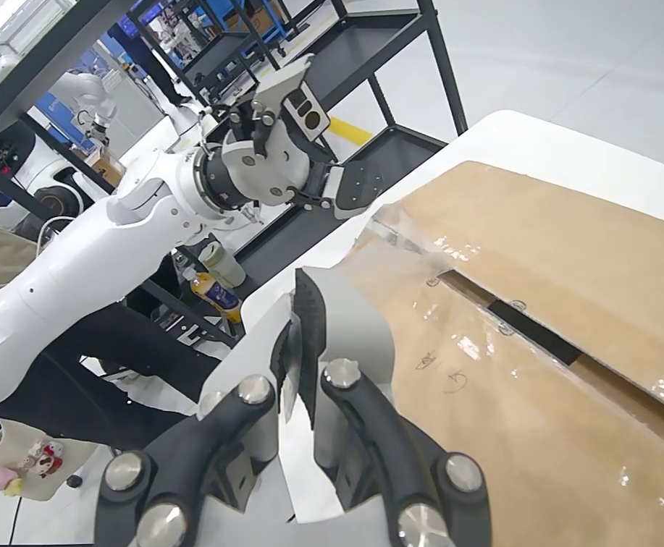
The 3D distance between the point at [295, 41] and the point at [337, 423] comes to 391.2 centimetres.
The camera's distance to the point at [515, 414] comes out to 20.2 centimetres.
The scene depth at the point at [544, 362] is 20.8 centimetres.
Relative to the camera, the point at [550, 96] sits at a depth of 145.5 centimetres.
